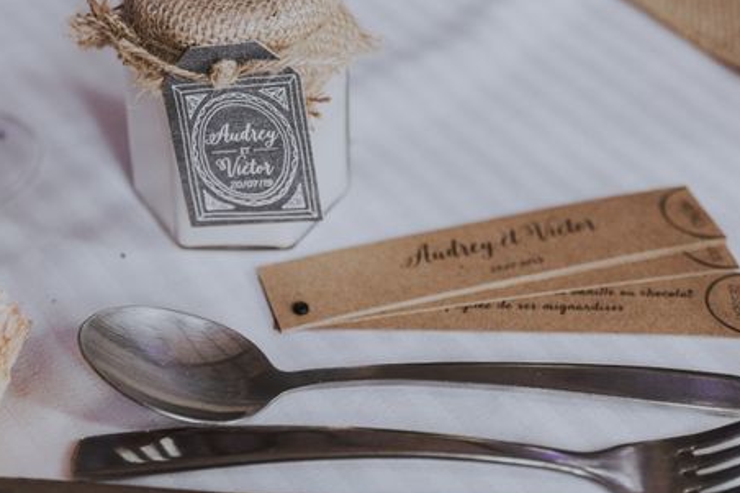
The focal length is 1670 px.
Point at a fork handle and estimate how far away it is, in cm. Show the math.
Pixel: (290, 446)
Edge pixels: (74, 456), (580, 456)
Size in the image = 580 - 74 = 506 px
True size ≈ 12.7 cm
Depth = focal length · true size / size in the image = 1670 · 12.7 / 506 = 41.9 cm
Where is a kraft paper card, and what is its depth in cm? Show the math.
Pixel: (485, 256)
Edge pixels: (269, 298), (708, 217)
Size in the image = √((708 - 269)² + (298 - 217)²) = 446 px
True size ≈ 12.9 cm
Depth = focal length · true size / size in the image = 1670 · 12.9 / 446 = 48.3 cm
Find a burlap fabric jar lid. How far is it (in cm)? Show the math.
Pixel: (230, 5)
Edge pixels: (89, 2), (344, 5)
Size in the image = √((344 - 89)² + (5 - 2)²) = 255 px
True size ≈ 7.0 cm
Depth = focal length · true size / size in the image = 1670 · 7.0 / 255 = 45.8 cm
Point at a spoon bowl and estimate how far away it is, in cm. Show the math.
Pixel: (180, 364)
Edge pixels: (79, 333), (292, 387)
Size in the image = √((292 - 79)² + (387 - 333)²) = 220 px
True size ≈ 5.8 cm
Depth = focal length · true size / size in the image = 1670 · 5.8 / 220 = 44.0 cm
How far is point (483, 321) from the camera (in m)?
0.46
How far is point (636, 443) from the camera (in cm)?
42.4
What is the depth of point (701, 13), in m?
0.58
